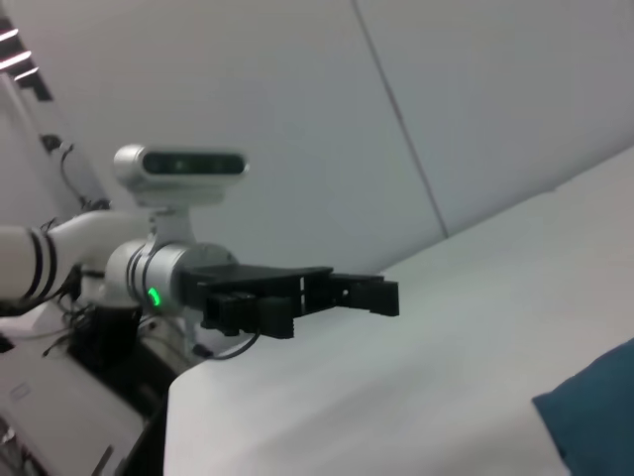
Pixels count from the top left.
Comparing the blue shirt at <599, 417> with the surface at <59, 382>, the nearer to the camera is the blue shirt at <599, 417>.
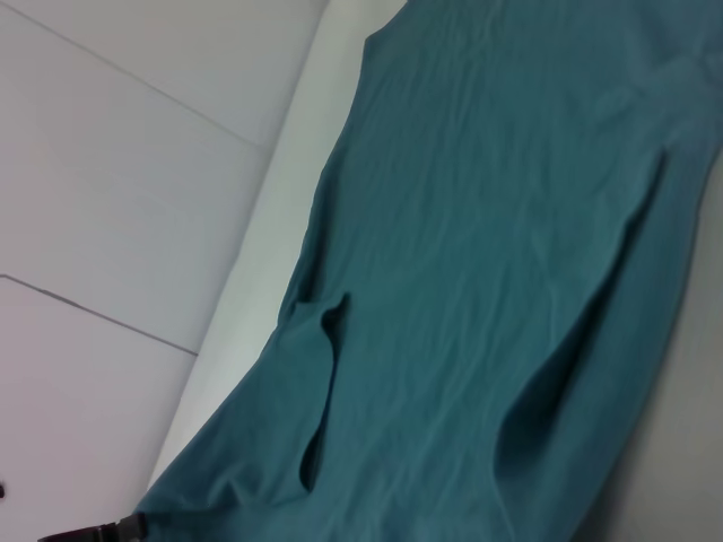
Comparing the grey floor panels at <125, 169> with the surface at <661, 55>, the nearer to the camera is the surface at <661, 55>.
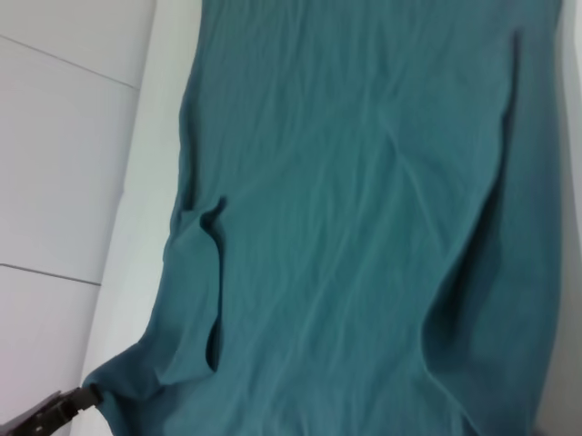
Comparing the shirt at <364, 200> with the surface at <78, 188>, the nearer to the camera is the shirt at <364, 200>.
